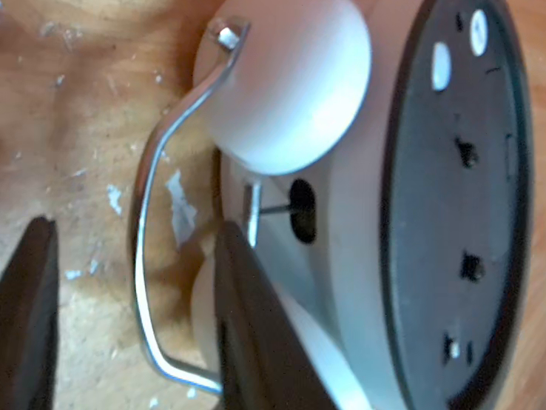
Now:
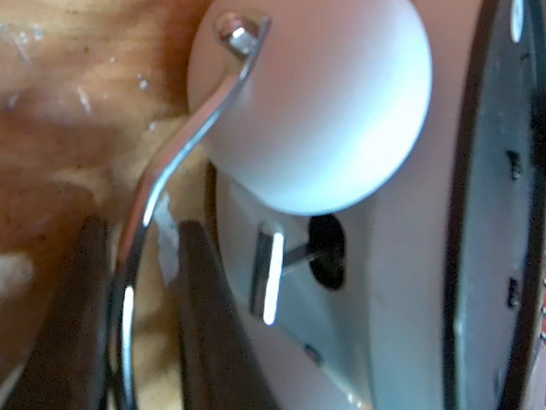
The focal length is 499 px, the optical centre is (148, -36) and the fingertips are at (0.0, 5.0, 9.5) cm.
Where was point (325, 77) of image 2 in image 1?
[283, 63]
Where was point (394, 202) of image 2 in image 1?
[344, 165]
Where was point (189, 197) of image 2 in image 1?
[199, 174]
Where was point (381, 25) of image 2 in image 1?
[329, 25]
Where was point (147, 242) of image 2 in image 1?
[161, 207]
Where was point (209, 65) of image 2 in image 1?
[207, 62]
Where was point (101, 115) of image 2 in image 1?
[125, 98]
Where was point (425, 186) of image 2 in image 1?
[366, 151]
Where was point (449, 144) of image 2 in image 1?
[384, 118]
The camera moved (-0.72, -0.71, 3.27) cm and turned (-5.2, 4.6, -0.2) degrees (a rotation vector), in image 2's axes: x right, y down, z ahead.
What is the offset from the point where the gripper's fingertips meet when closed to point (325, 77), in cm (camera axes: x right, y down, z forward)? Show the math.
Match in image 1: (283, 63)
Lens distortion: small
With the camera's turn undone = (283, 63) rotated by (5.2, -4.6, 0.2) degrees = (239, 16)
Shift in x = 239 - 325 = -86 px
Pixels from centre = 239 - 148 = 91 px
Depth = (focal length × move right - pixels from centre × move ahead) / shift = (499 × (-0.72) - 91 × 3.27) / (-86) = (-359.28 - 297.57) / (-86) = -656.85 / (-86) = 7.6 cm
Right of the camera = (x - centre x) × depth / focal length = (325 - 148) × 7.6 / 499 = 2.7 cm
Down from the camera = (y - centre y) × depth / focal length = (77 - (-36)) × 7.6 / 499 = 1.7 cm
Offset = (right, down, depth) - fingertips = (2.7, 1.7, 7.6) - (0.0, 5.0, 9.5) = (2.7, -3.3, -1.9) cm
Between the fingers? no
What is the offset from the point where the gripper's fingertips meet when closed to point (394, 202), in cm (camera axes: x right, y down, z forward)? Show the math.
Match in image 1: (344, 165)
Lens distortion: small
With the camera's turn undone = (344, 165) rotated by (5.2, -4.6, 0.2) degrees = (293, 110)
Shift in x = 293 - 394 = -101 px
Pixels from centre = 293 - 148 = 145 px
Depth = (focal length × move right - pixels from centre × move ahead) / shift = (499 × (-0.72) - 145 × 3.27) / (-101) = (-359.28 - 474.15) / (-101) = -833.43 / (-101) = 8.3 cm
Right of the camera ≈ 4.1 cm
Down from the camera ≈ 3.7 cm
Offset = (right, down, depth) - fingertips = (4.1, 3.7, 8.3) - (0.0, 5.0, 9.5) = (4.1, -1.3, -1.2) cm
Between the fingers? maybe
